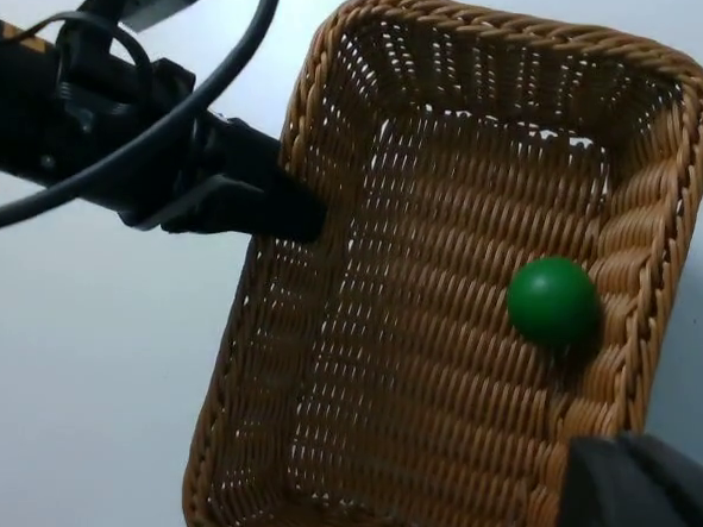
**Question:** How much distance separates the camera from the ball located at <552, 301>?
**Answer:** 370 millimetres

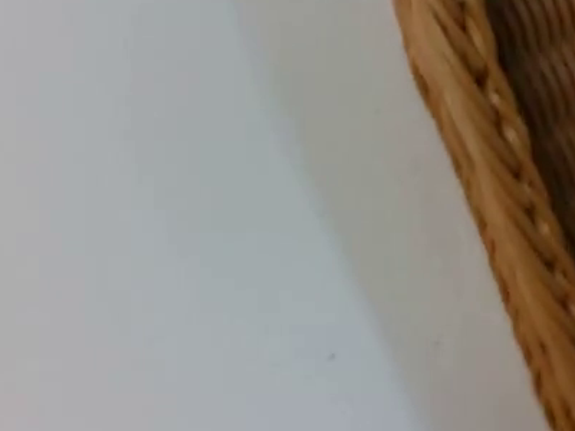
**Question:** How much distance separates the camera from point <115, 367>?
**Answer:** 270 millimetres

